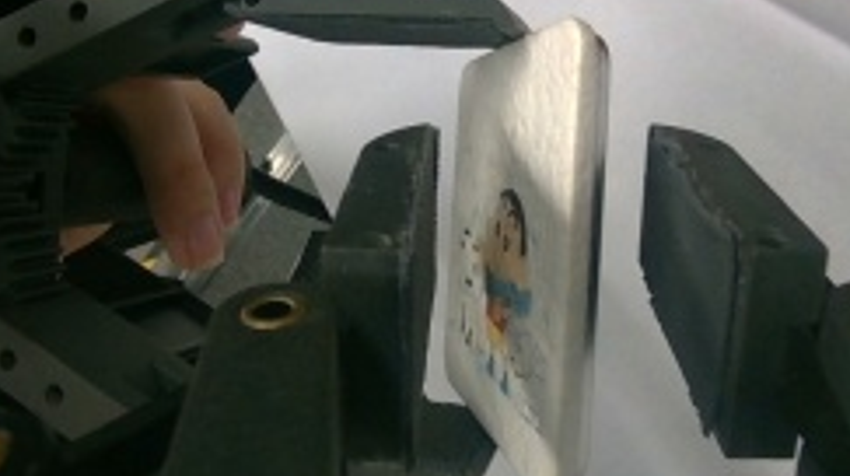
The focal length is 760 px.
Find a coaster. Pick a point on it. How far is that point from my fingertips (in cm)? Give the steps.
Where the fingertips would meet: at (534, 187), depth ≈ 11.2 cm
Coaster: at (533, 85), depth ≈ 9.9 cm
Forward = object depth - fingertip depth = 9.9 - 11.2 = -1.3 cm
Right of the fingertips ≈ -0.1 cm
Down from the fingertips ≈ -1.4 cm
Distance = √(forward² + right² + down²) = √((-1.3)² + (-0.1)² + (-1.4)²) = 1.9 cm
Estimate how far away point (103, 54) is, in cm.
12.0
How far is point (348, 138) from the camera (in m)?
0.30
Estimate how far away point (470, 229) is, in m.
0.12
